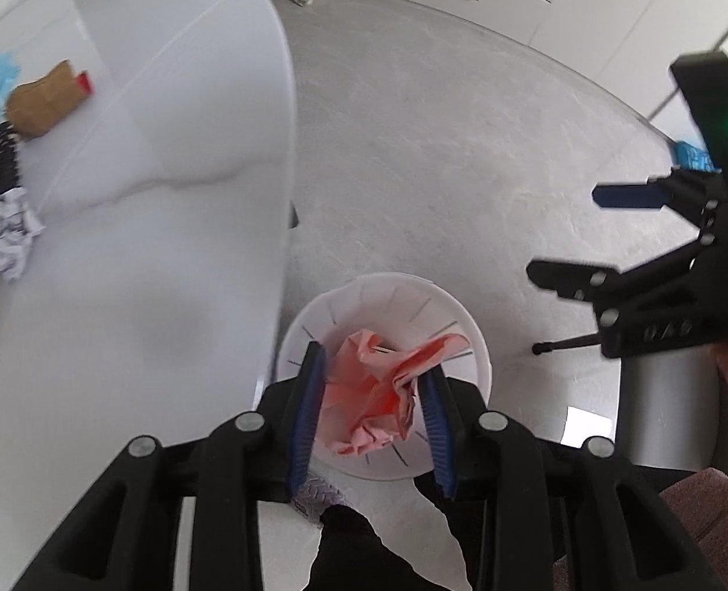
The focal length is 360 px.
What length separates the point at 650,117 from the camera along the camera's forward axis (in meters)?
1.203

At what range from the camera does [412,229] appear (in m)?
0.986

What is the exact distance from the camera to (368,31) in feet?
3.948

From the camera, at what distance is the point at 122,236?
18.2 centimetres

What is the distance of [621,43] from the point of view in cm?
95.2

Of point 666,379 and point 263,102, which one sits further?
point 666,379

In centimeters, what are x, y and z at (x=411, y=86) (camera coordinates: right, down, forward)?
(16.9, -75.1, 113.2)

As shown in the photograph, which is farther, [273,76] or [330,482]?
[330,482]

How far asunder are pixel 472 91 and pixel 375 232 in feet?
2.370

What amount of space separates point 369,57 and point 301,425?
142.6 centimetres

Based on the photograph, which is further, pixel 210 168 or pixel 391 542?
pixel 391 542

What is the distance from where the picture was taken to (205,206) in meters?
0.193

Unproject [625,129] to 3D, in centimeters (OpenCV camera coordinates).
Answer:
(120.8, -74.6, 120.1)

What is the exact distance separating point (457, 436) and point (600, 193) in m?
0.205

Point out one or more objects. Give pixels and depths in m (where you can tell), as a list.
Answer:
- white table [155, 182]: 0.193 m
- white bin [458, 322]: 0.430 m
- brown paper bag [46, 95]
- grey floor [435, 124]: 1.093 m
- crumpled printed white paper [4, 236]

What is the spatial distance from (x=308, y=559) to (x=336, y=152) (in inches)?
45.26

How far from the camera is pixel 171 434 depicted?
0.523 feet

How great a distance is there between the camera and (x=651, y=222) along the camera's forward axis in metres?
1.103
